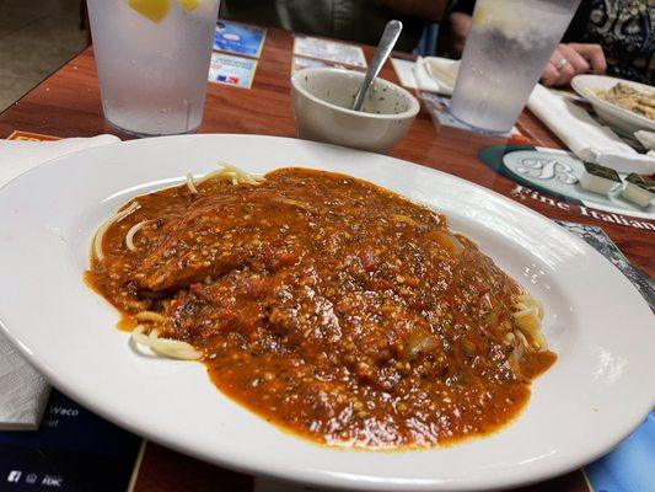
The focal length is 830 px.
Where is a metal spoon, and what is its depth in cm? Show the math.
Position in the image: (379, 59)
Edges: (355, 110), (397, 21)
Size in pixels = sqrt((397 - 355)**2 + (110 - 21)**2) = 98 px
Actual size ~ 8.7 cm
Distance = focal length * actual size / size in pixels = 830 * 8.7 / 98 = 73.7 cm
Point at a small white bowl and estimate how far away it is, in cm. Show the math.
Position in the image: (344, 122)
Edges: (291, 96), (411, 123)
Size in pixels = sqrt((411 - 291)**2 + (123 - 96)**2) = 123 px
Actual size ~ 9.8 cm
Distance = focal length * actual size / size in pixels = 830 * 9.8 / 123 = 66.1 cm
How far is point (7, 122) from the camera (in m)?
0.63
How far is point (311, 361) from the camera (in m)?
0.47
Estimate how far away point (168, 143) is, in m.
0.60
